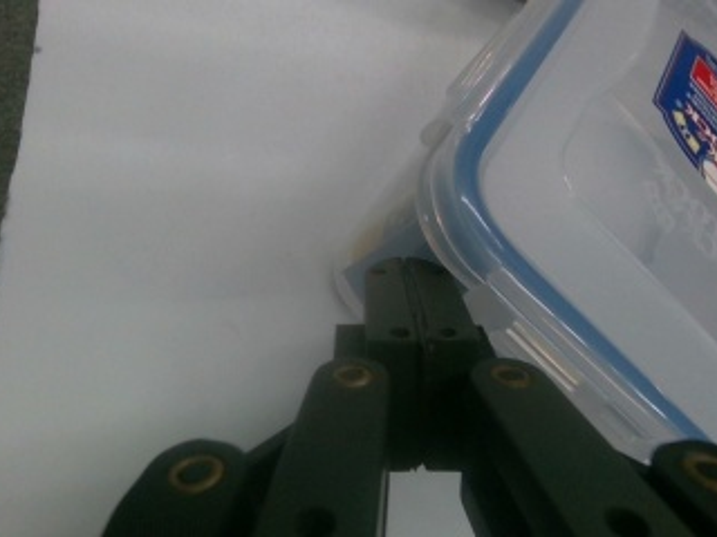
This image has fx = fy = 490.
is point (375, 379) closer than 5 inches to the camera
Yes.
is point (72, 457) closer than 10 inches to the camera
Yes.
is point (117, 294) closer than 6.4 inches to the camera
Yes.
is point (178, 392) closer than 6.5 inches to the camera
Yes.
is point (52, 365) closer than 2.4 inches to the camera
No.
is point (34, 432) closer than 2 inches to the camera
No.
